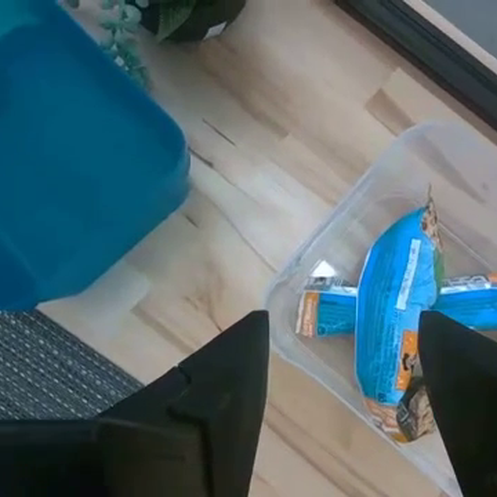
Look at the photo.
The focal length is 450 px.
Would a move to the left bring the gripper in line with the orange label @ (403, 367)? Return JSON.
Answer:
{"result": false}
